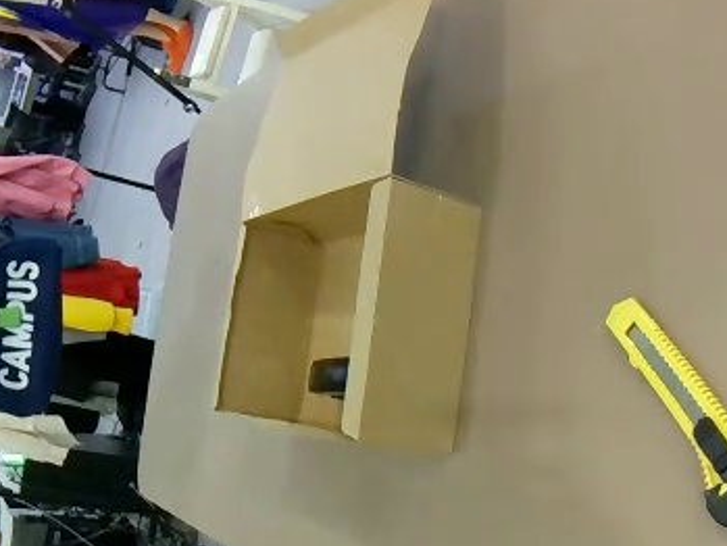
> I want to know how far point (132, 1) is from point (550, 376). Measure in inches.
167.6
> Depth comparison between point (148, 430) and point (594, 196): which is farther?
point (148, 430)
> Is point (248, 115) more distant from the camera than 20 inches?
Yes
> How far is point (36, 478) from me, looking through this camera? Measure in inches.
101.7
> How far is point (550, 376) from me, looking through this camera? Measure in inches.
18.2
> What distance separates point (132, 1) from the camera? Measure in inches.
161.4
